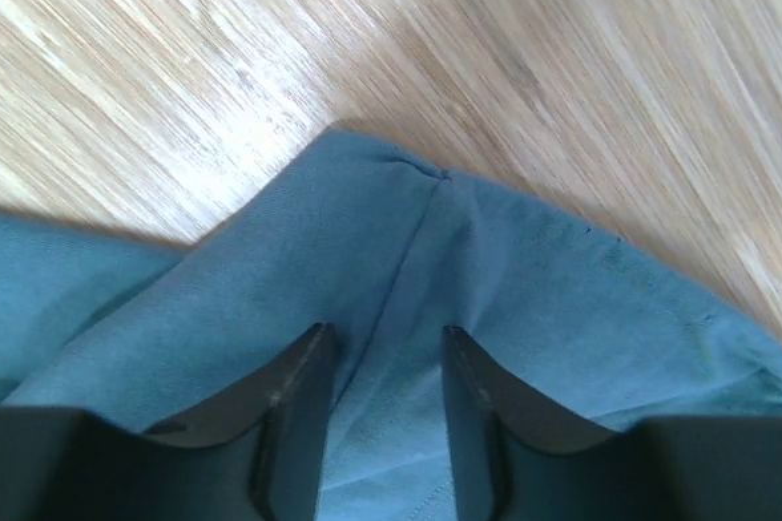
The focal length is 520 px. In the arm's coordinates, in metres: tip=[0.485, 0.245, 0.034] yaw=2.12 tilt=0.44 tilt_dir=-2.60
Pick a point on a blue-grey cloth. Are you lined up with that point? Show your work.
Blue-grey cloth: pixel (385, 245)
Where the gripper would land: (384, 328)
Gap right in the picture ≈ 0.000 m
Gap up in the picture ≈ 0.025 m
Picture right, in the arm's axes = (cos(yaw), sin(yaw)) = (cos(2.12), sin(2.12)) = (-0.522, 0.853)
Picture up, in the arm's axes = (-sin(yaw), cos(yaw)) = (-0.853, -0.522)
Move = gap right · picture right + gap up · picture up = 0.000 · (-0.522, 0.853) + 0.025 · (-0.853, -0.522) = (-0.021, -0.013) m
Target = tip + move = (0.485, 0.245) + (-0.021, -0.013) = (0.464, 0.232) m
Distance to move = √((-0.021)² + (-0.013)²) = 0.025 m
Lined up (within 0.02 m)? 0.025 ≥ 0.02, so no
